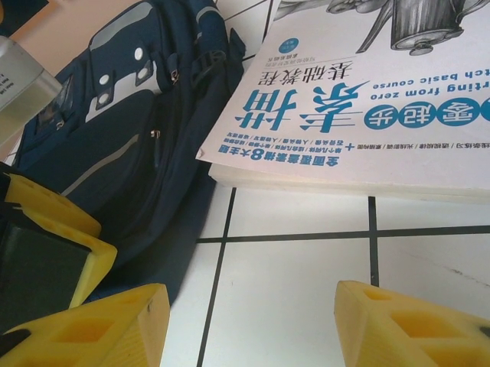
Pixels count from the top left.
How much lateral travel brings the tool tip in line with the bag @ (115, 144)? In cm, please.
Around 11.5 cm left.

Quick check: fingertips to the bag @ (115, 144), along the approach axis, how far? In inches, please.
About 7.2 in, forward only.

